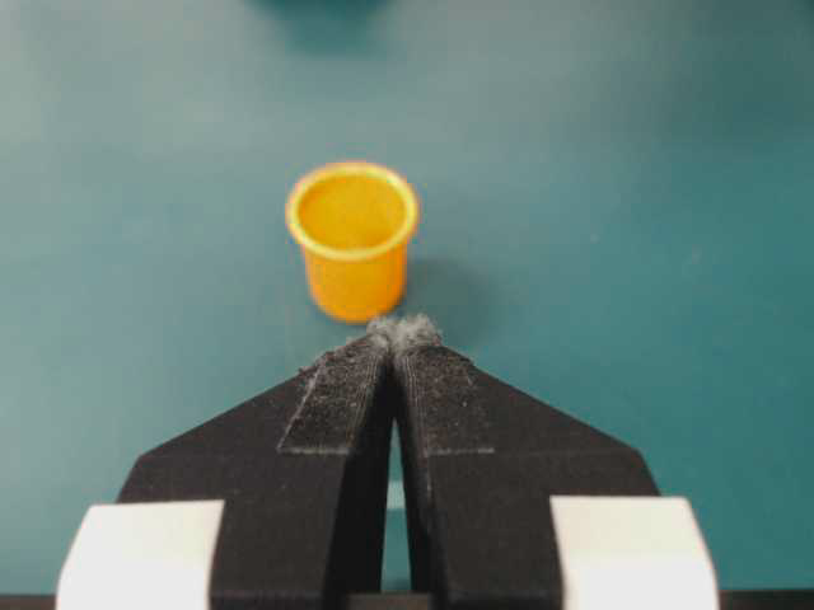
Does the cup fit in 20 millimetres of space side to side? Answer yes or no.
no
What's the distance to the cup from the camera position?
Its depth is about 429 millimetres.
